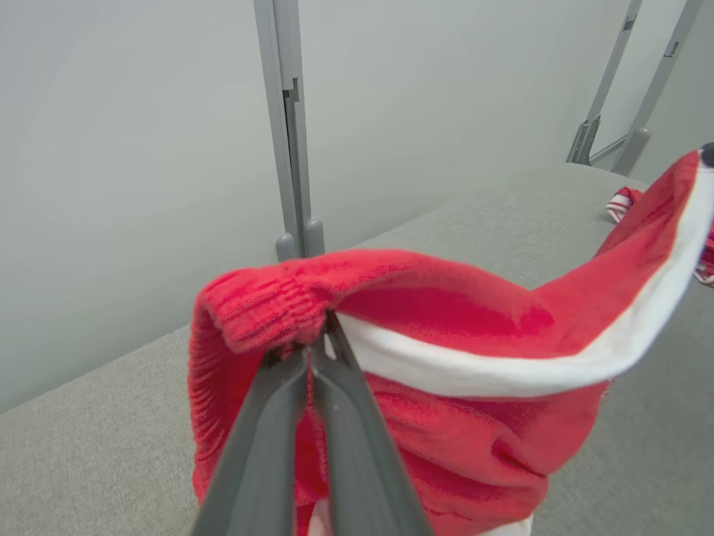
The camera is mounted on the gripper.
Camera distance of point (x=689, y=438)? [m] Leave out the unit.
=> 0.296
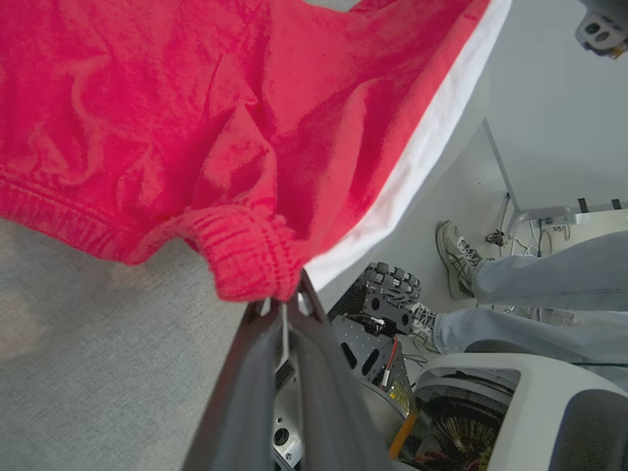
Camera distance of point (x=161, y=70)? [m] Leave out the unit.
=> 0.170
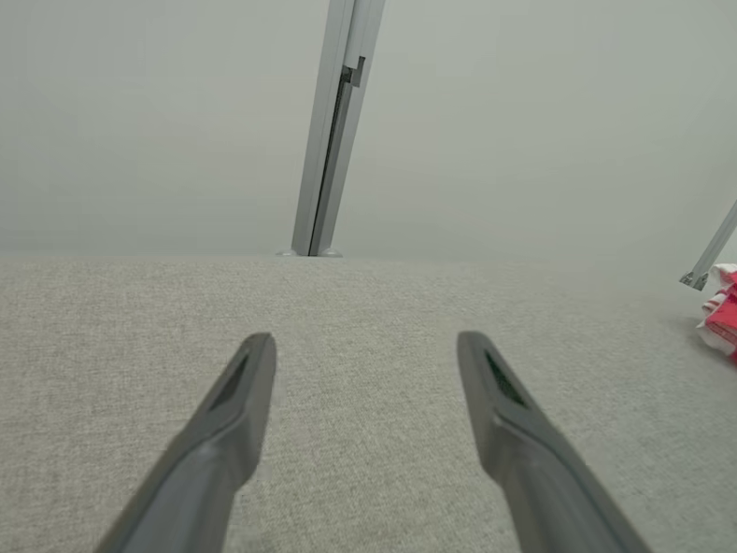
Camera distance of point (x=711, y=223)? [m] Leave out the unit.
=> 1.098
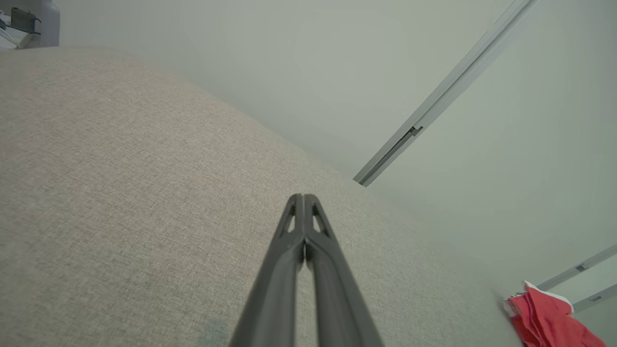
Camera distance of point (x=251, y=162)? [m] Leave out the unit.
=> 0.313
